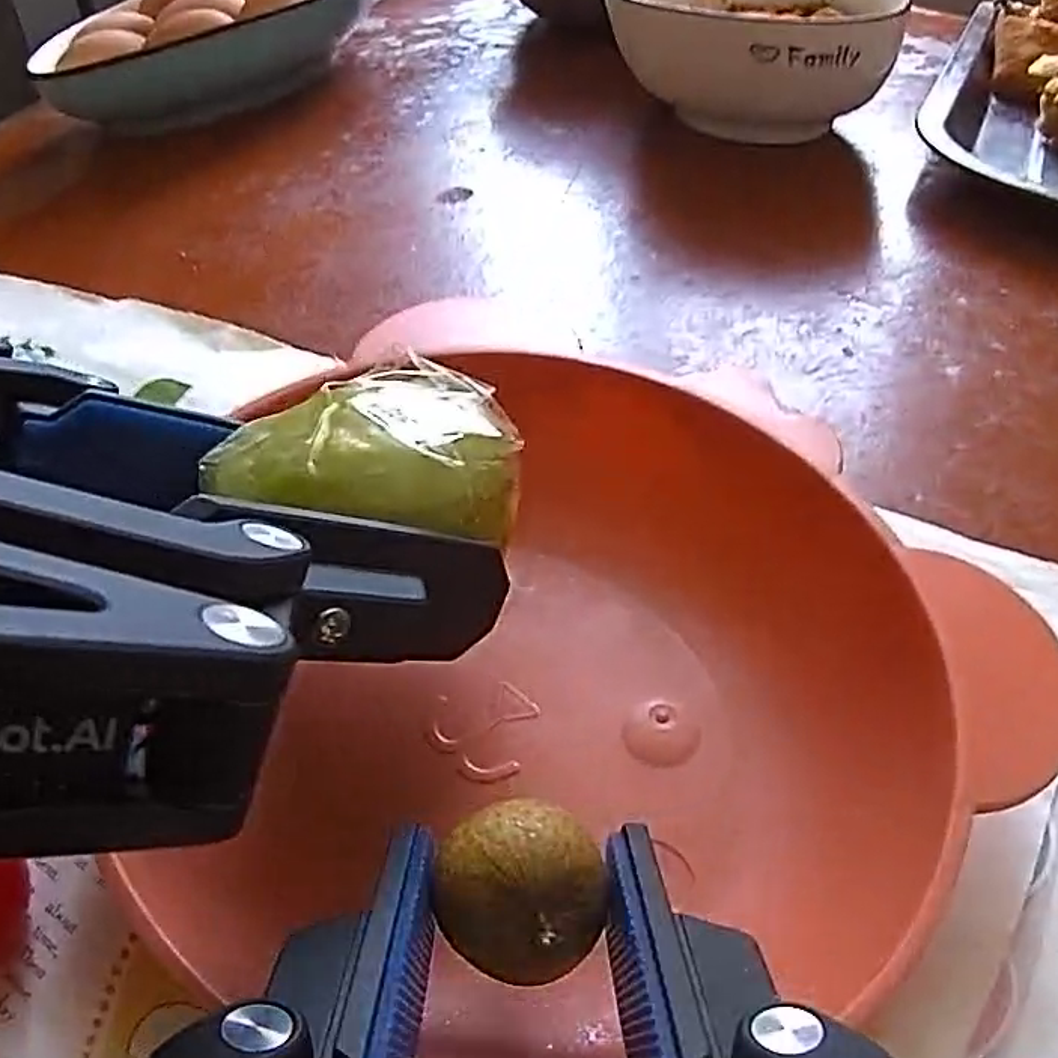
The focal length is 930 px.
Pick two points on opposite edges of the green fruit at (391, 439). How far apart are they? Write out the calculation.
True span ≈ 4.1 cm
Edges: (260, 417), (520, 462)
Span in pixels = √((520 − 260)² + (462 − 417)²) = 264 px
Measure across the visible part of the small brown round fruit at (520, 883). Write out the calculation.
True span ≈ 2.5 cm
Edges: (520, 798), (520, 986)
Span in pixels = 986 − 798 = 188 px
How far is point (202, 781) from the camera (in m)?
0.071
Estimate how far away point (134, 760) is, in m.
0.067
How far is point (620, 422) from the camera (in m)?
0.176
